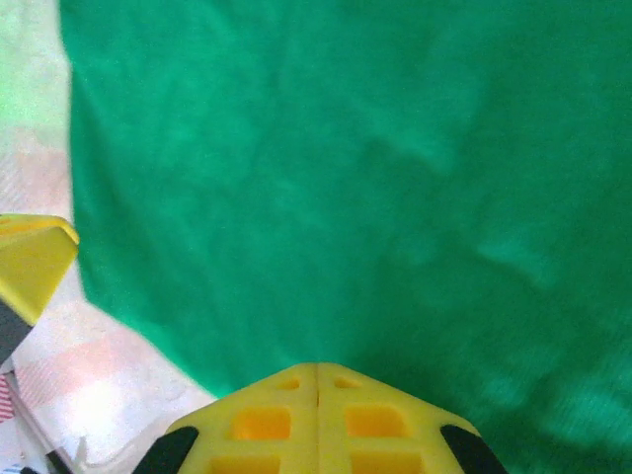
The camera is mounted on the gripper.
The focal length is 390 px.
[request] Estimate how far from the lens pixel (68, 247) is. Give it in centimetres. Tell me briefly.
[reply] The camera sees pixel (68, 247) at a depth of 17 cm.
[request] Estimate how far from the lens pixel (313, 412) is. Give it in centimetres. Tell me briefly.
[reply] Relative to the camera, pixel (313, 412) sits at a depth of 7 cm.
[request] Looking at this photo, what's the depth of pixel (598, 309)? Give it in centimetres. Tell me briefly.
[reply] The camera sees pixel (598, 309) at a depth of 8 cm.
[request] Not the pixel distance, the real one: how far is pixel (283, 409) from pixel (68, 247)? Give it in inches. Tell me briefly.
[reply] The 3D distance between pixel (283, 409) and pixel (68, 247) comes to 6 in.
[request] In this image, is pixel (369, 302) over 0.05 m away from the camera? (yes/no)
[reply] Yes
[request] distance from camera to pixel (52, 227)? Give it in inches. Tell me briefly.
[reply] The distance between the lens and pixel (52, 227) is 7 in.
